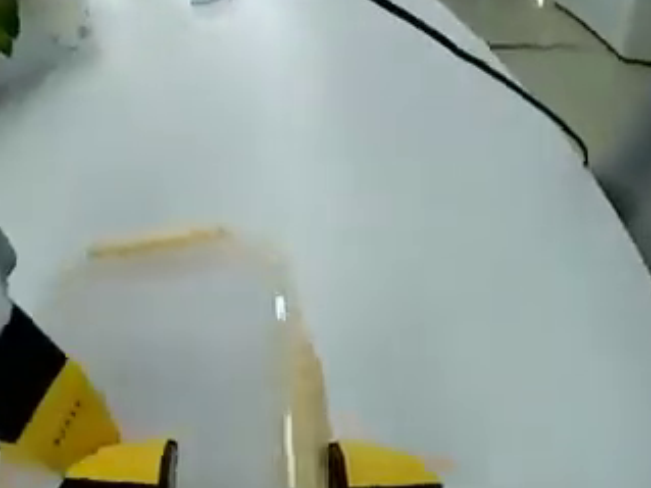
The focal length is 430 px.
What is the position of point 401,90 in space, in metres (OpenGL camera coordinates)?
(0.066, 0.127, -0.344)

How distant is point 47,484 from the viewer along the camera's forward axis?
6.52 inches

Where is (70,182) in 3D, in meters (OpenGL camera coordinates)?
(-0.210, 0.052, -0.311)

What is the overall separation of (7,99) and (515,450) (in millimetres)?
650

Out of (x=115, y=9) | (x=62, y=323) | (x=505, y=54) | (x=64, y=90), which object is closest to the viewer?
(x=62, y=323)

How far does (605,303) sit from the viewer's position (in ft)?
0.700

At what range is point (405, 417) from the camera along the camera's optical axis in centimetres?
19.0

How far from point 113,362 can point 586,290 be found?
0.902 ft

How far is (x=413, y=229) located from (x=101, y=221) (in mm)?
214

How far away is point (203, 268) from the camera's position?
0.249 metres

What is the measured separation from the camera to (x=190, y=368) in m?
0.211

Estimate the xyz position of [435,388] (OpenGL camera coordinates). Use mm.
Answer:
(55, -69, -197)

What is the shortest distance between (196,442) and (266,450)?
0.035 m

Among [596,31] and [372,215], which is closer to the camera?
[372,215]

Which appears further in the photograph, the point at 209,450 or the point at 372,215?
the point at 372,215

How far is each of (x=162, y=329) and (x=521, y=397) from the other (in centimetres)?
19.5

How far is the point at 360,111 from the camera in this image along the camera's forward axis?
13.02 inches

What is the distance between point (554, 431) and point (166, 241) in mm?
252

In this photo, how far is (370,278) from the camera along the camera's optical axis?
0.237 m

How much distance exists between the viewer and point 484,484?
0.166 m

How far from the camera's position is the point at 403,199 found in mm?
271

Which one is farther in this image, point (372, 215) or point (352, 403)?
point (372, 215)

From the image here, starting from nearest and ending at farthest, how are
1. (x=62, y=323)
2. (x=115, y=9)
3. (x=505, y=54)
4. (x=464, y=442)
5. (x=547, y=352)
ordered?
(x=464, y=442) → (x=547, y=352) → (x=62, y=323) → (x=115, y=9) → (x=505, y=54)
